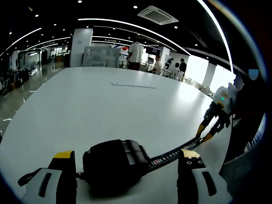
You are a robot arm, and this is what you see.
Quick sanity check: the point at (78,48) more than 5600 mm out from the camera? Answer yes or no.
Answer: no
Is the point at (137,56) farther from the camera than the point at (192,136), or is it the other way around? Reply in plain English.
Answer: I think the point at (137,56).
What's the depth to the point at (73,79) (millimeters)? Reply in plain English.
Answer: It's about 419 mm away.
I'd like the distance from the camera to the point at (94,121). In millimeters, please. Reply in plain English.
Answer: Its depth is about 213 mm.
Less than 900 mm from the camera: is that where the point at (166,90) is? Answer yes or no.
Answer: yes
What's the as-the-crow-flies distance from the point at (166,90) to the point at (192,136) (millimeters)? Reply in plain English.
Answer: ~373 mm
Depth to the point at (131,54), please. In millimeters, please. Reply in plain English.
Answer: 2244 mm.
